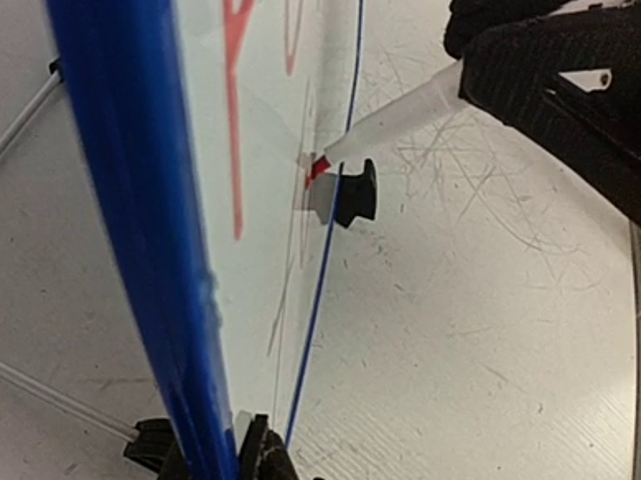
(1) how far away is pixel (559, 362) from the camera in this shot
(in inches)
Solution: About 13.9in.
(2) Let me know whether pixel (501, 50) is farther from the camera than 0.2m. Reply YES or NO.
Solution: NO.
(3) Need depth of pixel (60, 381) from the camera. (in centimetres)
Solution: About 17.4cm.
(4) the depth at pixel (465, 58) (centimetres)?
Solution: About 11.3cm.
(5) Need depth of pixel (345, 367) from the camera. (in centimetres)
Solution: About 25.1cm.
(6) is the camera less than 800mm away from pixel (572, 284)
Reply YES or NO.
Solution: YES.
